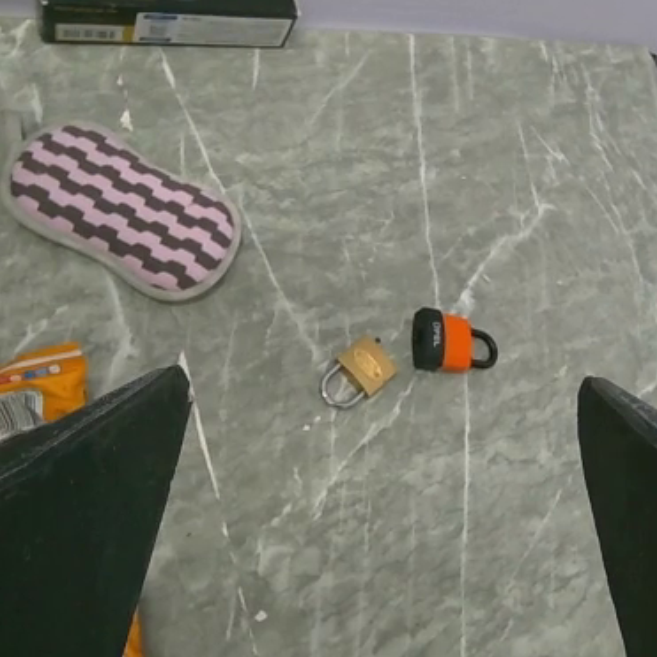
The physical width of the orange padlock @ (440, 337) comes out to 42 mm.
The brass padlock @ (365, 363) measures 37 mm across.
Looking through the camera, the orange padlock @ (440, 337) is about 522 mm away.
From where the picture was taken, the brass padlock @ (365, 363) is about 503 mm away.
